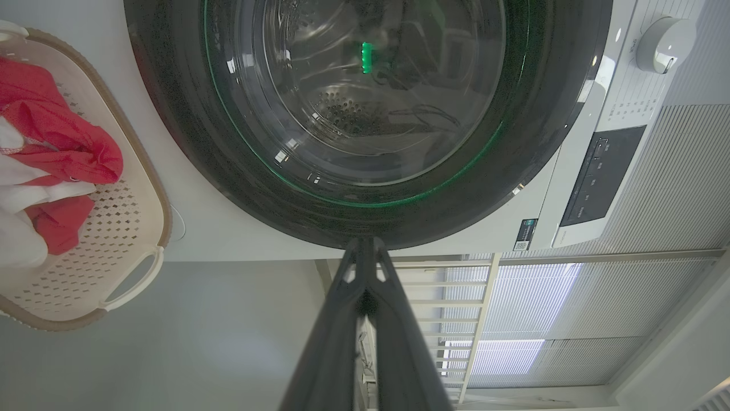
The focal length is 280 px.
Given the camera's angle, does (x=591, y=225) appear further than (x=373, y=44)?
Yes

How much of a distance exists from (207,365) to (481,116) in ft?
2.800

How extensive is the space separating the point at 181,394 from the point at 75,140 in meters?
0.607

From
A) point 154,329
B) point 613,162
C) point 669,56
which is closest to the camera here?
point 669,56

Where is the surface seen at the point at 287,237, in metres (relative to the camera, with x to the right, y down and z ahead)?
(-0.139, 0.032, 0.481)

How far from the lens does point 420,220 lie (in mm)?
396

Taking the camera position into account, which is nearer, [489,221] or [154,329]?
[489,221]

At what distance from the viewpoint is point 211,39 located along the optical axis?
0.288 metres

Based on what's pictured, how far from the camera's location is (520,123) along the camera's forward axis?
0.315 m

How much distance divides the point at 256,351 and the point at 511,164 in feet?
3.316

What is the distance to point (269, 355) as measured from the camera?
1.064m

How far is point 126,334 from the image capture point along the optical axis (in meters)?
0.501

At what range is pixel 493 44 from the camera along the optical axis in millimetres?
293

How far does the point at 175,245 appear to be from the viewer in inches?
20.15

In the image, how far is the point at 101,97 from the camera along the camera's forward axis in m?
0.335

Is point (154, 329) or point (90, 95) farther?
point (154, 329)

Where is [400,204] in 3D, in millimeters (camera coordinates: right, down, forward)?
(46, -21, 394)

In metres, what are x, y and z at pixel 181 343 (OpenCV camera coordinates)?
(-0.439, 0.293, 0.635)

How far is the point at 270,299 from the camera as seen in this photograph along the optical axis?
43.04 inches

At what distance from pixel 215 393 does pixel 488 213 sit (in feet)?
2.765

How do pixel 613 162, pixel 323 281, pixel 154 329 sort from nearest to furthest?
1. pixel 613 162
2. pixel 154 329
3. pixel 323 281

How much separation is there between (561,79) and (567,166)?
5.92 inches

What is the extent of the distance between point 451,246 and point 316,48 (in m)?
0.359
